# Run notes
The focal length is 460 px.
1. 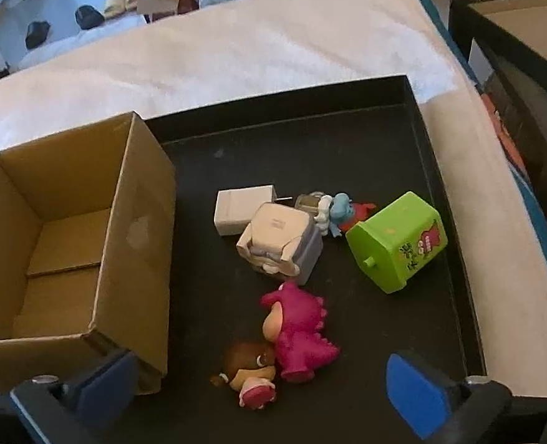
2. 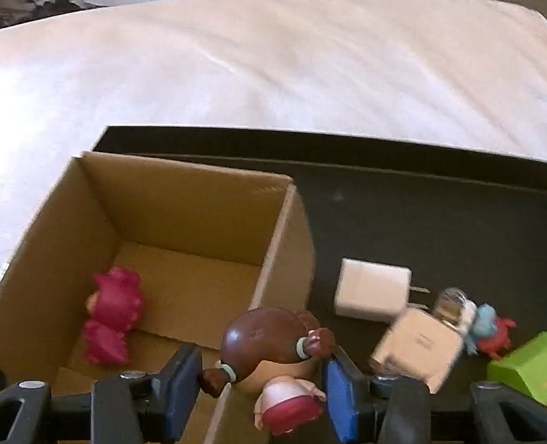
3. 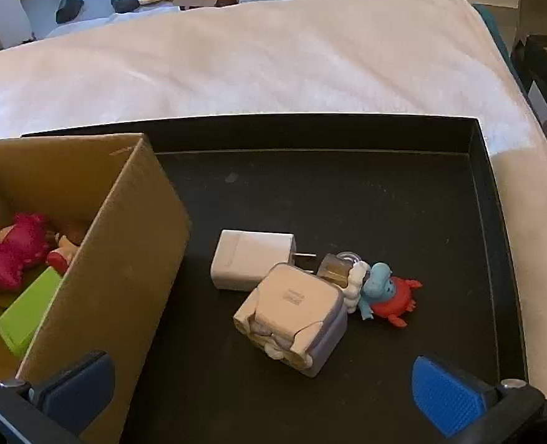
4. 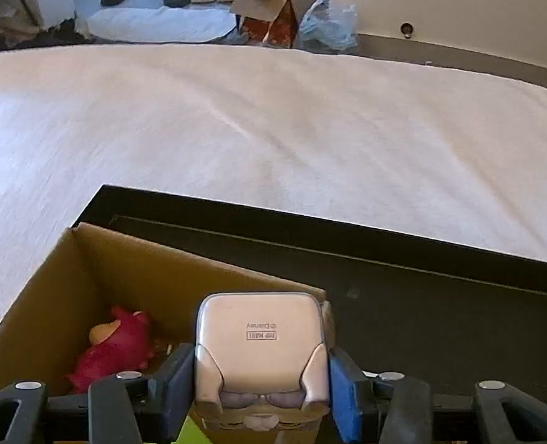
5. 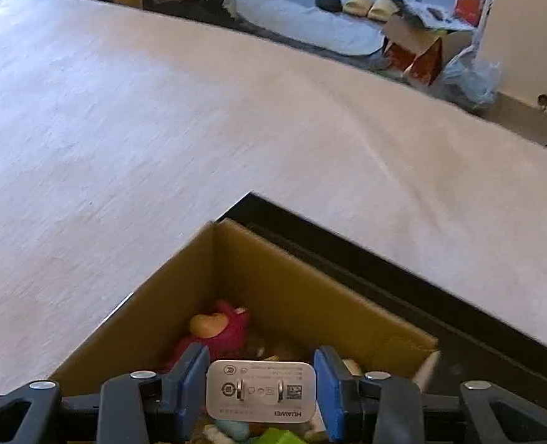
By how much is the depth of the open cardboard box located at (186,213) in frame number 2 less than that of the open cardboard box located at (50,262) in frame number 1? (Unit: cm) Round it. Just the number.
8

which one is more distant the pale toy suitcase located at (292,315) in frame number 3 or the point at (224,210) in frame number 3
point at (224,210) in frame number 3

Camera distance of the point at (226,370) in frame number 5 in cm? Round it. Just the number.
12

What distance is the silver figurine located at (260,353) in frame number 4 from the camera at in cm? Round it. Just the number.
13

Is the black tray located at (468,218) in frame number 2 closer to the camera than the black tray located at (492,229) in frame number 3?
nope

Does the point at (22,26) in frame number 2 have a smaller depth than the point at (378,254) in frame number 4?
nope

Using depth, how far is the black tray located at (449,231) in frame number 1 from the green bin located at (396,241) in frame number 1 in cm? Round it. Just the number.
5

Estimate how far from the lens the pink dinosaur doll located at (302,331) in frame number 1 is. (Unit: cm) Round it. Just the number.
28

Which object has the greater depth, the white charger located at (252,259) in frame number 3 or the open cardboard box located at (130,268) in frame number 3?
white charger

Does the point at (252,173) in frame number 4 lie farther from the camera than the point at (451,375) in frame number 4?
yep

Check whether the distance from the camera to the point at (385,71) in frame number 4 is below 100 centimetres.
yep

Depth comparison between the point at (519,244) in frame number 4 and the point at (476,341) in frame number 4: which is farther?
point at (519,244) in frame number 4

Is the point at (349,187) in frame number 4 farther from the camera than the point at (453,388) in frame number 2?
yep

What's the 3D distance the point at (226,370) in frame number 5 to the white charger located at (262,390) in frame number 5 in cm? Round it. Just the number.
1

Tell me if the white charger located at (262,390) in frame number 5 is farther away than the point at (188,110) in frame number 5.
nope

